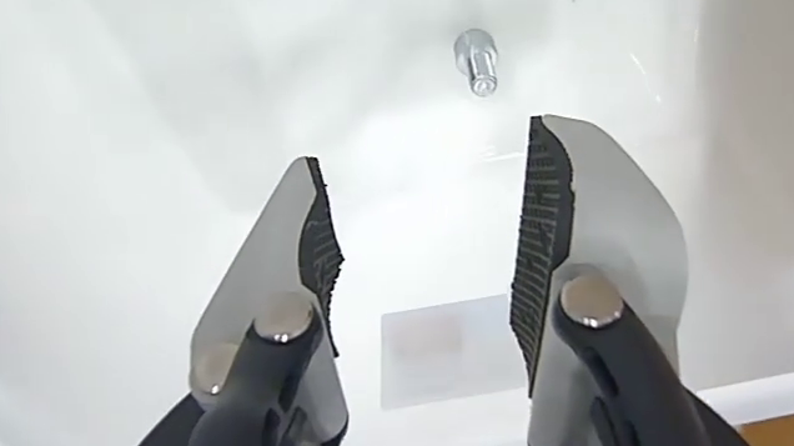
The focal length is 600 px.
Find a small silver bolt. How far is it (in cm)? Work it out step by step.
Position in the image: (475, 61)
Edges: (475, 29), (475, 94)
Size in pixels = 94 - 29 = 65 px
Physical size ≈ 1.9 cm
Distance from the camera = focal length × physical size / size in pixels = 600 × 1.9 / 65 = 17.5 cm
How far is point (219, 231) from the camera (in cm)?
21.3
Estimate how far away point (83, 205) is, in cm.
18.1
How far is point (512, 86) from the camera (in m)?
0.194
